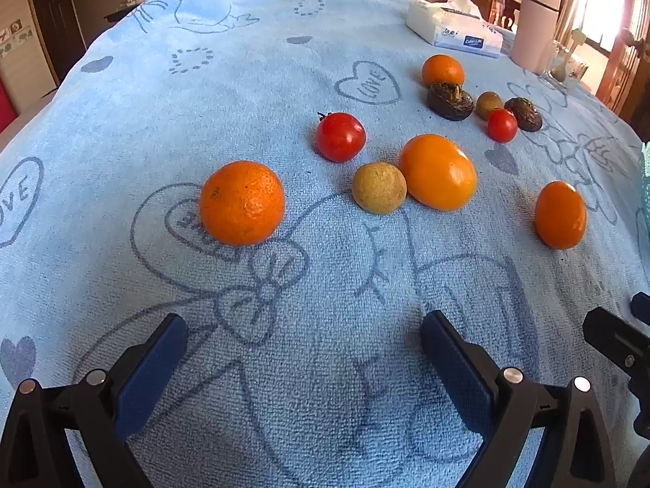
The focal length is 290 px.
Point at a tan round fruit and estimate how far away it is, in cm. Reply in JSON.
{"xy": [378, 187], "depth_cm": 12.8}
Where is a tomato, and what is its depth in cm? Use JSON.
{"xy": [342, 136], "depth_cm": 15.1}
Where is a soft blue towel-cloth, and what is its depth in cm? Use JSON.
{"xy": [305, 388], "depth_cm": 9.6}
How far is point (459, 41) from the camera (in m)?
0.282
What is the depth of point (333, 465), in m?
0.078
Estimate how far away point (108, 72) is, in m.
0.193
